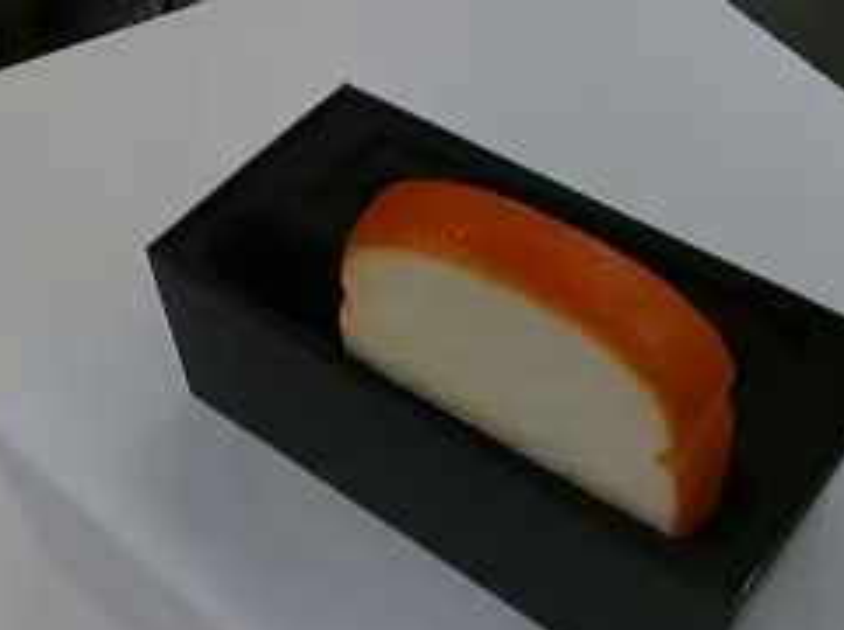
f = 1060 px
width of the black holder located at 460,509 (centimeters): 11.6
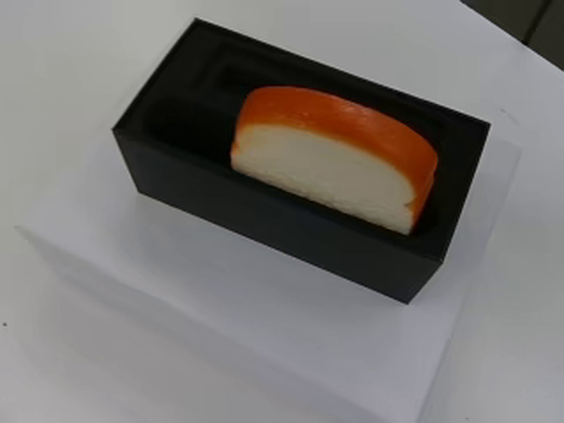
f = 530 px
width of the holder located at 291,226 (centimeters): 11.4
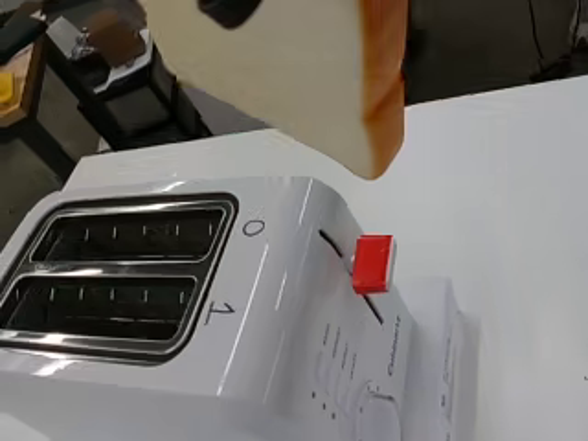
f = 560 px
width of the red lever located at 372,265 (centimeters): 2.1
